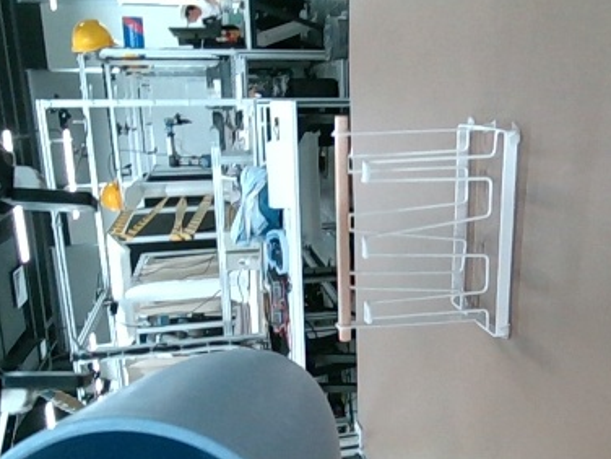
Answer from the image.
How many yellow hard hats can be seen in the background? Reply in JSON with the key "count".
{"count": 2}

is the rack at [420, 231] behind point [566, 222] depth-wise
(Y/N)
Y

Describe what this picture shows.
A sideways view of a workshop or lab shows a wire rack standing on a plain tabletop, with metal frames and equipment behind it and part of a rounded object close to the camera.

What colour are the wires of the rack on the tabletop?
The wires are white.

